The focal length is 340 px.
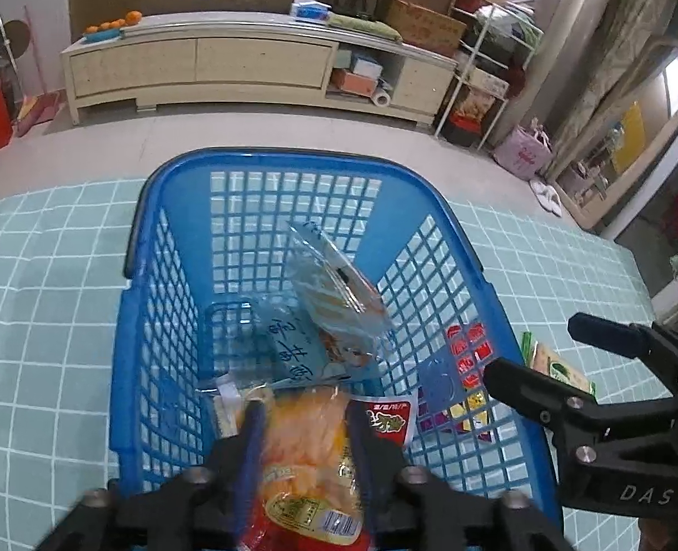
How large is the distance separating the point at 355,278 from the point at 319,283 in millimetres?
22

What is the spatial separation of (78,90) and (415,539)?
1.67m

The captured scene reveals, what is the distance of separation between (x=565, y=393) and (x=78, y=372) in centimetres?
31.1

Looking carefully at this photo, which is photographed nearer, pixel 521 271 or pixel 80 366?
pixel 80 366

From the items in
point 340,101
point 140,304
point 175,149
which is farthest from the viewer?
point 340,101

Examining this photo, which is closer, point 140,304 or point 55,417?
point 140,304

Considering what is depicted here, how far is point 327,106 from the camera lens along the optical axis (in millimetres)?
1442

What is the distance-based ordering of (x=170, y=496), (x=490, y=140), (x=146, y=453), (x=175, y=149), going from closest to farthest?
(x=170, y=496)
(x=146, y=453)
(x=175, y=149)
(x=490, y=140)

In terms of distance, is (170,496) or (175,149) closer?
(170,496)

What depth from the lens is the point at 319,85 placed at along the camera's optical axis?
1.34 metres

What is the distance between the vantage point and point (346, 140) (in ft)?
4.43

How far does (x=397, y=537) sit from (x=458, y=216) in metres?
0.43

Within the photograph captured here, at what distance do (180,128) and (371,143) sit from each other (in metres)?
0.79

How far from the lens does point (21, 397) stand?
0.544 feet

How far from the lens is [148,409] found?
11.1cm

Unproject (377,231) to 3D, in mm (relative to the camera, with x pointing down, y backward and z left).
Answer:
(-32, -248, -29)

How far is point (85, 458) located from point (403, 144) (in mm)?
1568

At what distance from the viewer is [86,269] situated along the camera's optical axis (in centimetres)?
25.1

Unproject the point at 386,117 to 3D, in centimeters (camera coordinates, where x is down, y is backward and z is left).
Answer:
(-81.7, -160.7, -25.5)

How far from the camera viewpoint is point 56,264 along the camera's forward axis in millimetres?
244

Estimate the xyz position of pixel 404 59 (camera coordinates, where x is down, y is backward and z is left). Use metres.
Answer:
(-0.988, -1.302, -0.315)

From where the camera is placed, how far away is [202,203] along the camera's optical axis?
19.9 centimetres

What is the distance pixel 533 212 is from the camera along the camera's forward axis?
1524mm
